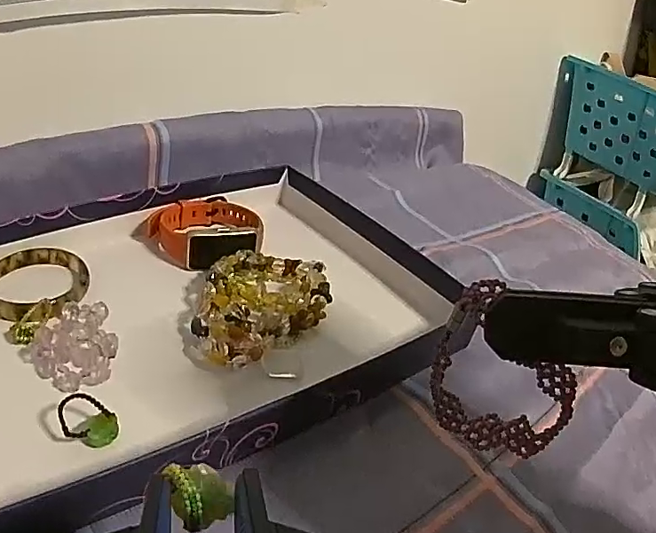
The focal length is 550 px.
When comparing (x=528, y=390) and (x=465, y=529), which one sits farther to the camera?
(x=528, y=390)

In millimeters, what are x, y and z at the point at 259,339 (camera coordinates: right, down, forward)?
(-34, 36, 265)

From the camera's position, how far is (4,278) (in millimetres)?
274

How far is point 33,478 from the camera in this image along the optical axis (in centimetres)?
17.6

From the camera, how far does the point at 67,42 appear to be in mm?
337

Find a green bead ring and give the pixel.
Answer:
(198, 497)

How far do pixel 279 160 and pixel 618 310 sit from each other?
15.40 inches

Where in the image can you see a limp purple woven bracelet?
(506, 415)

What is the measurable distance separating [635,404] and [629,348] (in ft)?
0.707

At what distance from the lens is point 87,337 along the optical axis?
24.3 cm

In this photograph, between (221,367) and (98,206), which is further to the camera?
(98,206)

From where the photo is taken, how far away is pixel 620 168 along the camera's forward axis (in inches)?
32.70

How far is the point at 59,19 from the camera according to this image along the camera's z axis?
1.066ft

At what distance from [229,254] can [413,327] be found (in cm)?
11.6

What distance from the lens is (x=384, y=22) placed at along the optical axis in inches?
21.25

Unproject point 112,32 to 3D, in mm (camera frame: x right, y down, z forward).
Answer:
(-149, -182, 358)

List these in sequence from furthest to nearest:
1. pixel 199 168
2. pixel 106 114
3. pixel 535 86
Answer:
pixel 535 86 → pixel 199 168 → pixel 106 114

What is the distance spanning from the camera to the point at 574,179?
91.0cm

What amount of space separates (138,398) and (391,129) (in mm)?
452
